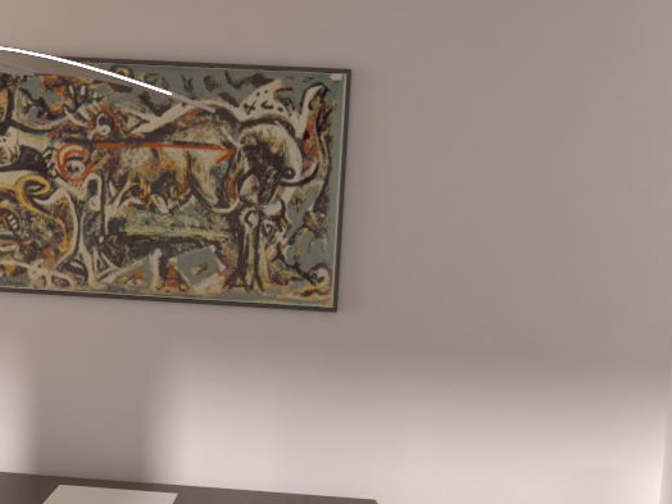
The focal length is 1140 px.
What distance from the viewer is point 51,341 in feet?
12.6

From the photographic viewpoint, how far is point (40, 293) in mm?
3799

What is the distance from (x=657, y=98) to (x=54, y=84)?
6.46ft

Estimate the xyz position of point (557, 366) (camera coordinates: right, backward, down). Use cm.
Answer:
(73, -382, 38)

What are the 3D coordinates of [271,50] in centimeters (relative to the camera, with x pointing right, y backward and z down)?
(-21, -375, -66)

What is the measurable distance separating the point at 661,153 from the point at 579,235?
37 centimetres

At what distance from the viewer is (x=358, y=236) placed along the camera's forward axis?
12.5 ft

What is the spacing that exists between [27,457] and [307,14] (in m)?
1.78

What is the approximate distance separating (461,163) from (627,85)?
0.58 meters

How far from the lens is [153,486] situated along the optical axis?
12.4 ft

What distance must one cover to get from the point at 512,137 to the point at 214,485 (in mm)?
1535

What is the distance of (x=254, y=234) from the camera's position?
3785 mm

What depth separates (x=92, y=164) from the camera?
377 cm

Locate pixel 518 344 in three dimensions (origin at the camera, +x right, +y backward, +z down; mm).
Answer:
(602, -3820, 307)

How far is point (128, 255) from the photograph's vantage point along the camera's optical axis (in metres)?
3.79

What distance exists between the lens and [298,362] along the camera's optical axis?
3.83 metres

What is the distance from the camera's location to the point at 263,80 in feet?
12.3

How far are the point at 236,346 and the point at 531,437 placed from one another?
1030mm
